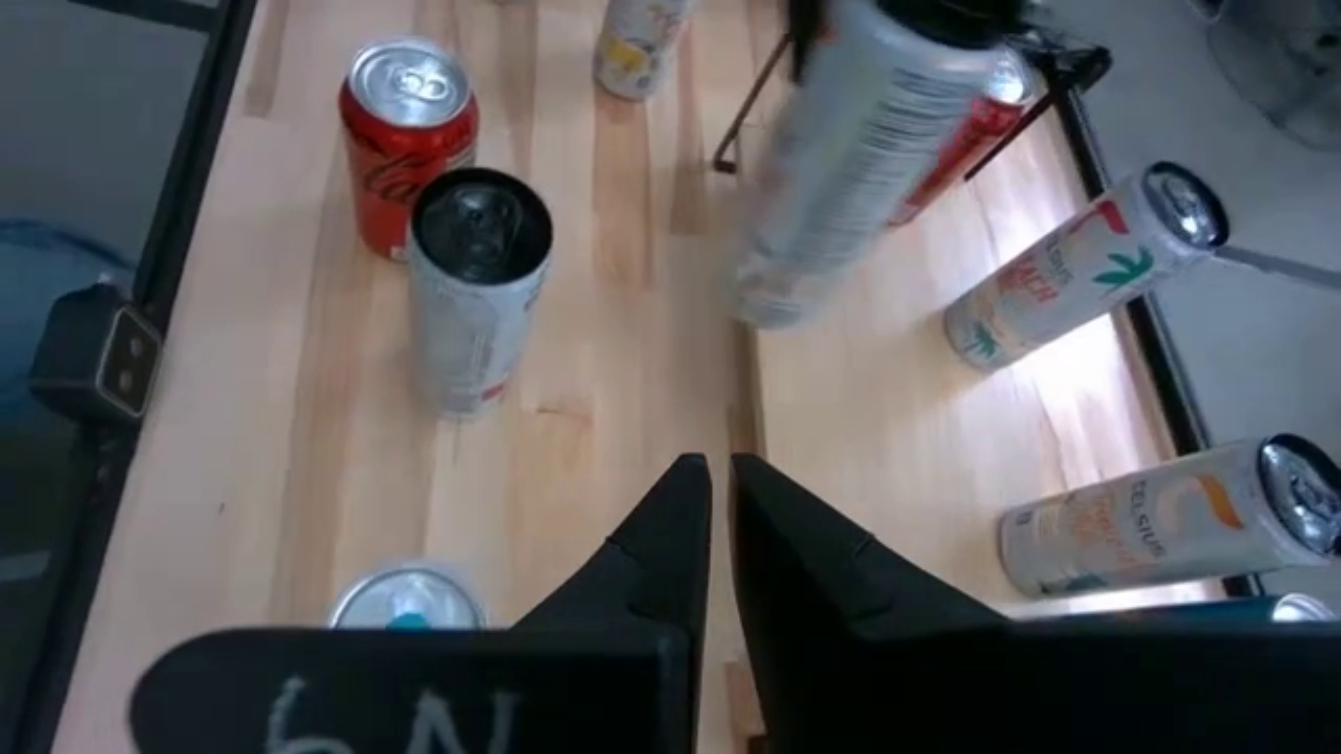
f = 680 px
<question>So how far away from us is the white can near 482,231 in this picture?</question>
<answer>Around 0.265 meters.</answer>
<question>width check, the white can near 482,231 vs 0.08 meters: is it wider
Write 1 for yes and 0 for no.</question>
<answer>0</answer>
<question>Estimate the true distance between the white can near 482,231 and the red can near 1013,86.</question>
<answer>Best guess: 0.321 meters.</answer>
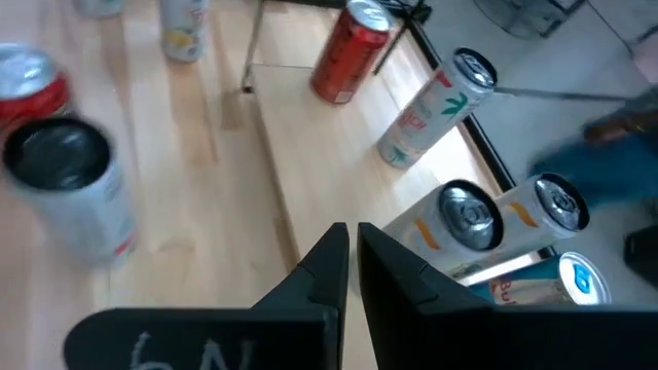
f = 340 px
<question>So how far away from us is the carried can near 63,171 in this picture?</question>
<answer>Around 0.191 meters.</answer>
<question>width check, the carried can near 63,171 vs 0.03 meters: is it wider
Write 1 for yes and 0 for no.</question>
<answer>1</answer>
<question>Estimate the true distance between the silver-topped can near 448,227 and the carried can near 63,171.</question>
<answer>Best guess: 0.236 meters.</answer>
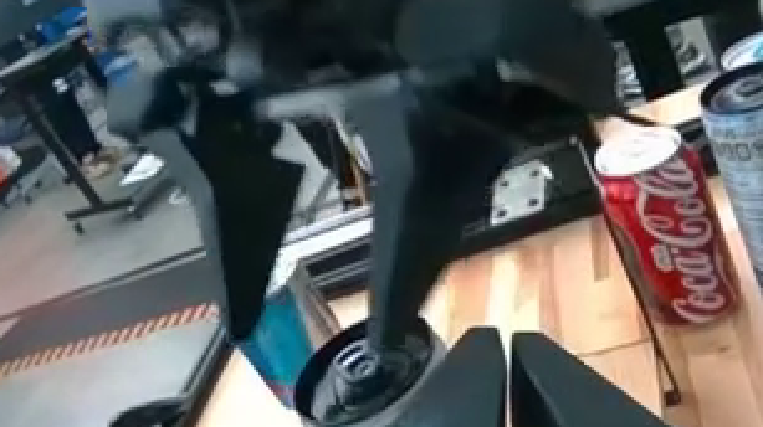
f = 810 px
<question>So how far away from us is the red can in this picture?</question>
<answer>Around 0.472 meters.</answer>
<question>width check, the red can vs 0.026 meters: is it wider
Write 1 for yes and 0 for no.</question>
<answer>1</answer>
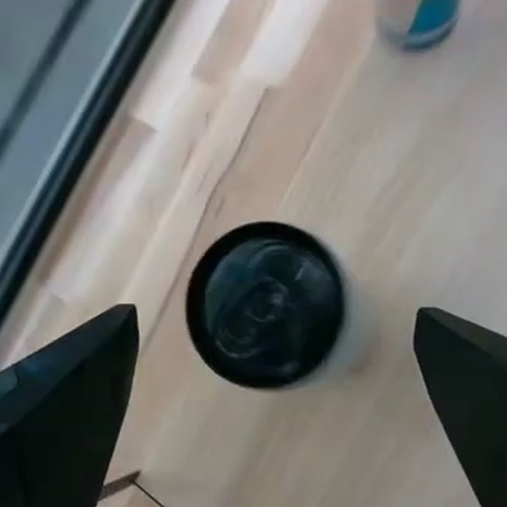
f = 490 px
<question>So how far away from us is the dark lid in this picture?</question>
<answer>Around 0.158 meters.</answer>
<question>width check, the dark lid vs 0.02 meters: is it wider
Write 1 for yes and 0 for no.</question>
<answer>1</answer>
